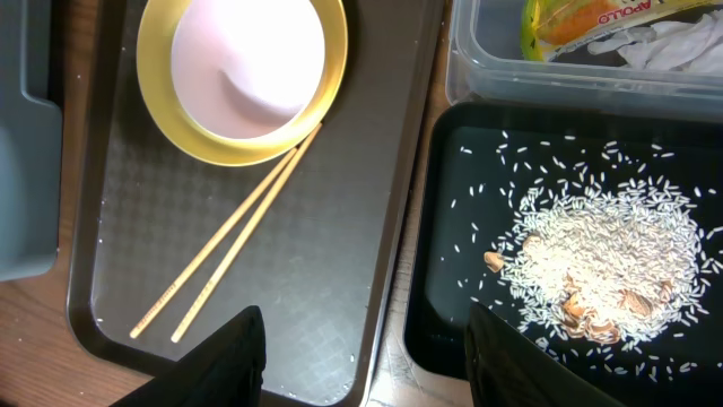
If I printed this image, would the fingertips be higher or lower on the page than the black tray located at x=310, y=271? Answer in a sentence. The fingertips are lower in the image.
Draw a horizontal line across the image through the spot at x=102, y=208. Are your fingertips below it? Yes.
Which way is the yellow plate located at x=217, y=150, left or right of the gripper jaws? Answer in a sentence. In the photo, the yellow plate located at x=217, y=150 is found to the left of the gripper.
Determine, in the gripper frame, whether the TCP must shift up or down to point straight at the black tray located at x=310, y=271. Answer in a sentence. For pointing at the black tray located at x=310, y=271, the required vertical shift in the gripper's own frame is down.
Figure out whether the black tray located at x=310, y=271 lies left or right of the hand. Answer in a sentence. Measured against the claw, the black tray located at x=310, y=271 lies left.
